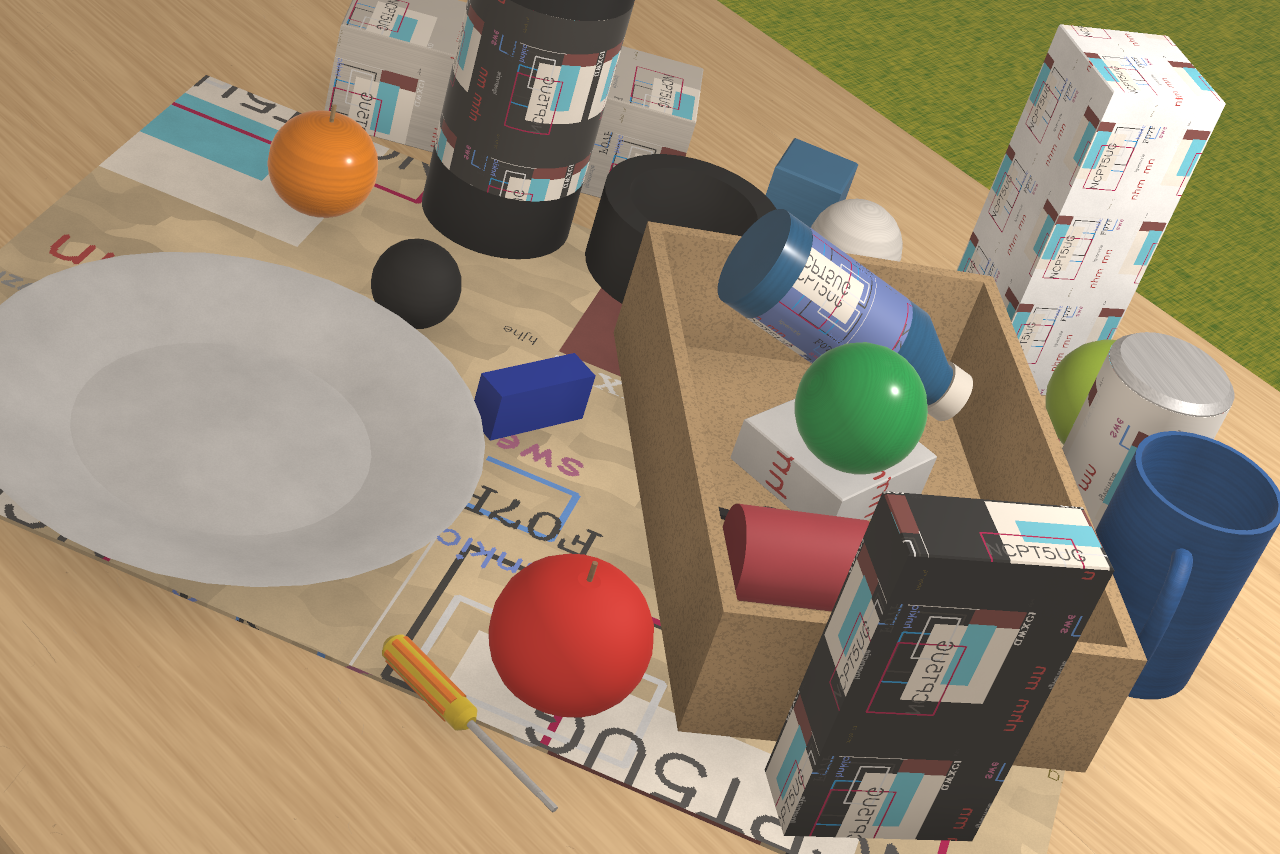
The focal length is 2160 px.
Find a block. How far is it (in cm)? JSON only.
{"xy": [533, 395], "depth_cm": 109.1}
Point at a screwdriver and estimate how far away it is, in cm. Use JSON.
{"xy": [447, 700], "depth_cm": 92.8}
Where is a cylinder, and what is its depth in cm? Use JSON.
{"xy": [790, 555], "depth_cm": 101.6}
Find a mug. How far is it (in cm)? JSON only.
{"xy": [1182, 552], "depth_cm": 100.5}
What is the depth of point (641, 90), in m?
1.285
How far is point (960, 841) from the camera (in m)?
0.958
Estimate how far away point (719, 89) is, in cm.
145.7
